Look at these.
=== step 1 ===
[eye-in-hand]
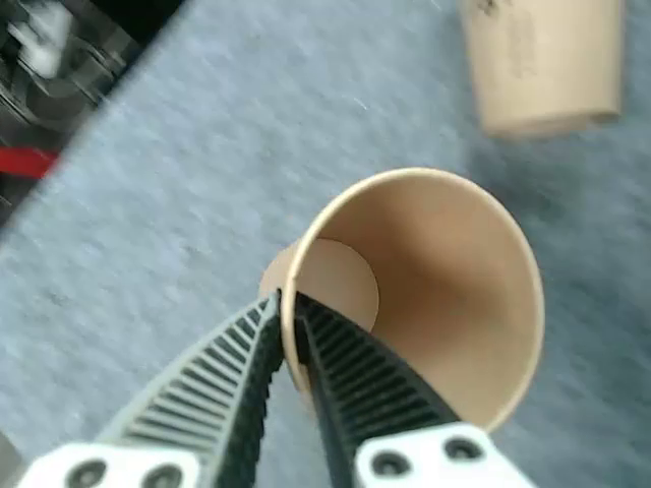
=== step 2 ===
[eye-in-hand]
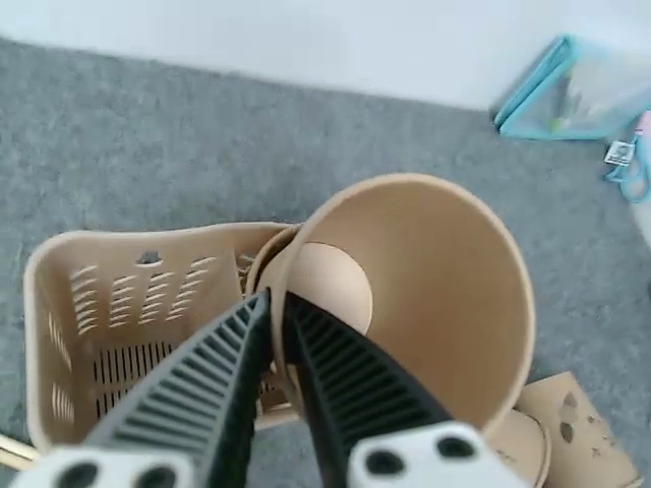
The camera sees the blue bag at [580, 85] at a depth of 52.6 centimetres.
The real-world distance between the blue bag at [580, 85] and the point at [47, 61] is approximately 53.6 centimetres.
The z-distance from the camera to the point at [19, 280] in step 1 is 27.1 centimetres.
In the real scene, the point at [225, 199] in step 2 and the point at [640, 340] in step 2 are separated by 46.5 centimetres, point to point.
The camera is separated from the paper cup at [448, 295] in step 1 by 17.4 centimetres.
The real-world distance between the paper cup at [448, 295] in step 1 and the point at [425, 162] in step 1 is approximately 8.3 centimetres.
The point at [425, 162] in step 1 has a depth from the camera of 23.0 centimetres.
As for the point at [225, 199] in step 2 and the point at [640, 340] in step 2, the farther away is the point at [640, 340] in step 2.
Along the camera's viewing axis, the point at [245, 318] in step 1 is 11.6 centimetres out.
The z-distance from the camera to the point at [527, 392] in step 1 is 21.6 centimetres.
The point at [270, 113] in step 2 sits 42.1 centimetres from the camera.
